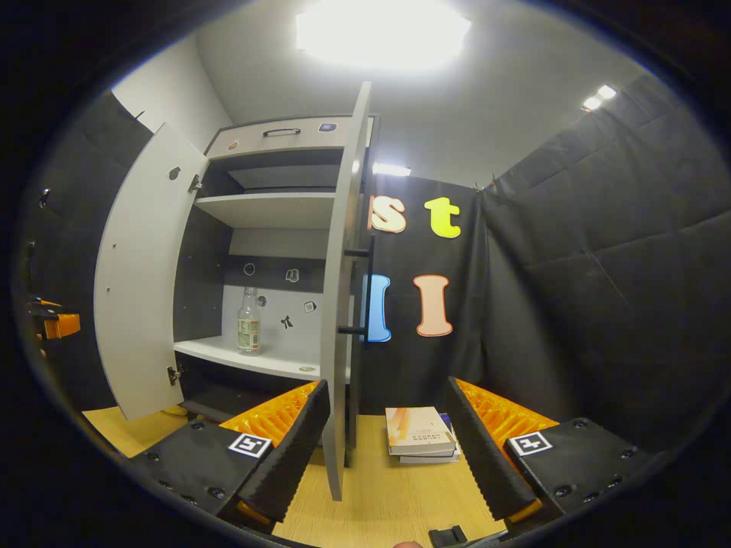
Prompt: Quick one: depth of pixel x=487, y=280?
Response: Approximately 1096mm

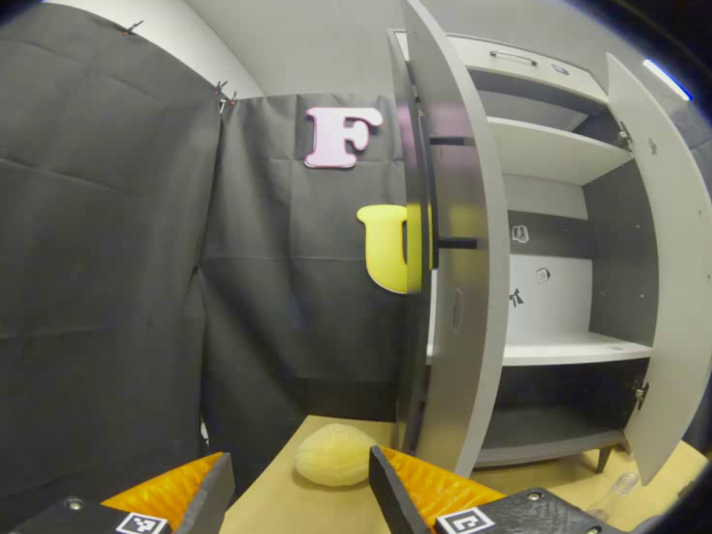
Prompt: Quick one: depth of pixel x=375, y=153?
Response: Approximately 1052mm

